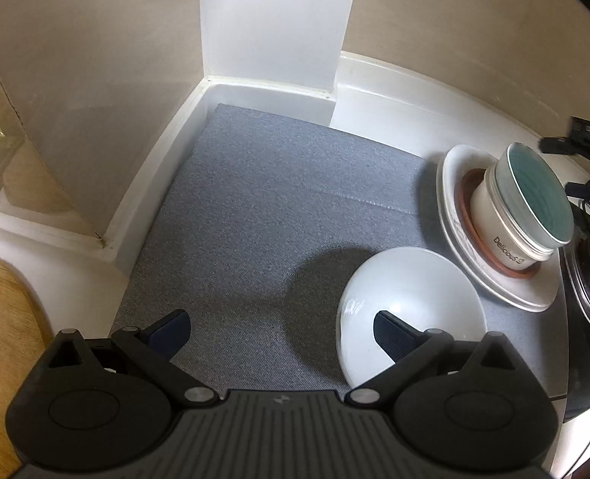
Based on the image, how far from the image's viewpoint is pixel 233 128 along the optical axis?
0.277m

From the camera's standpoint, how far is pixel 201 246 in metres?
0.220

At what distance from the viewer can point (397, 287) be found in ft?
0.623

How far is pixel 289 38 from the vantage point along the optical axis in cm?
22.9

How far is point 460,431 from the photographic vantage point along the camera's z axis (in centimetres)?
4.1

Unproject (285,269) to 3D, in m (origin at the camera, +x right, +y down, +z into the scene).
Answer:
(-0.008, 0.024, 0.226)

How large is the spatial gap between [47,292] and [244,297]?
0.195 metres

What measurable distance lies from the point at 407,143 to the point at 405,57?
15.0cm

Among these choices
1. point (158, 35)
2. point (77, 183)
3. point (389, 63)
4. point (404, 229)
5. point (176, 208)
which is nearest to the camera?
point (77, 183)

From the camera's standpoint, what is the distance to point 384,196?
0.278 meters

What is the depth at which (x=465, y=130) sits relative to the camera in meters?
0.390

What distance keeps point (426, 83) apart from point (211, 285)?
0.418 meters

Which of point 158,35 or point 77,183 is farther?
point 158,35

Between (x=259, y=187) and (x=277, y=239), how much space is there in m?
0.054

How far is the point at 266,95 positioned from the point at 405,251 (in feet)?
0.733

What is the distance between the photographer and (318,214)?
254 millimetres

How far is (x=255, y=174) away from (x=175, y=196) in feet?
0.254

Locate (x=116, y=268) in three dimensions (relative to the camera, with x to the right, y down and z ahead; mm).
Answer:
(-132, 21, 177)

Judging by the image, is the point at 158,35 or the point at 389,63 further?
the point at 389,63

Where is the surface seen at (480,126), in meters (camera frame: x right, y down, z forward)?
(0.329, -0.201, 0.389)

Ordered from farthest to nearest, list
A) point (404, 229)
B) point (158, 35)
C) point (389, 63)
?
point (389, 63) → point (404, 229) → point (158, 35)

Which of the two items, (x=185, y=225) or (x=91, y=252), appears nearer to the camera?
(x=91, y=252)

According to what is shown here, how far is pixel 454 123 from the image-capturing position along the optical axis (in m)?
0.393
